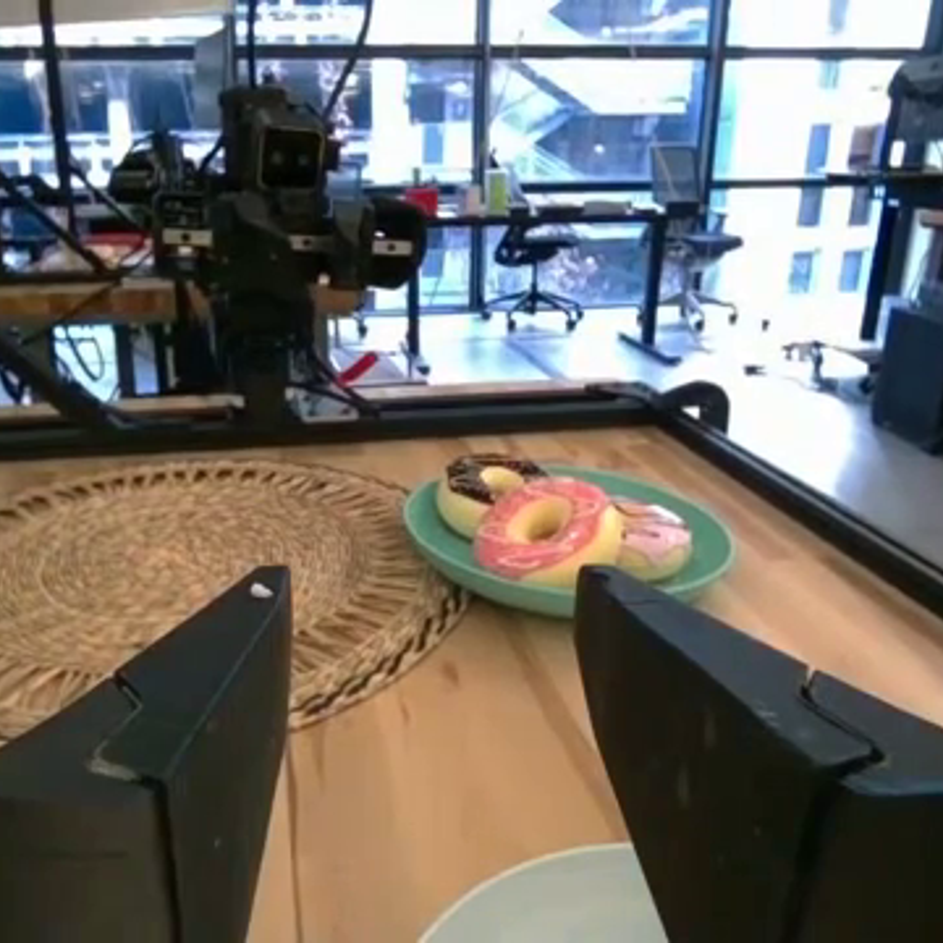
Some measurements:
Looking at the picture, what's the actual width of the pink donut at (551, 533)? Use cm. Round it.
I'd estimate 8 centimetres.

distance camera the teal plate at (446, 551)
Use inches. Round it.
Approximately 20 inches.

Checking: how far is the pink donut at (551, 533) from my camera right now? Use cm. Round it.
50 centimetres or so.

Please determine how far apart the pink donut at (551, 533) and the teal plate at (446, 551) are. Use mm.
Straight line: 64 millimetres.

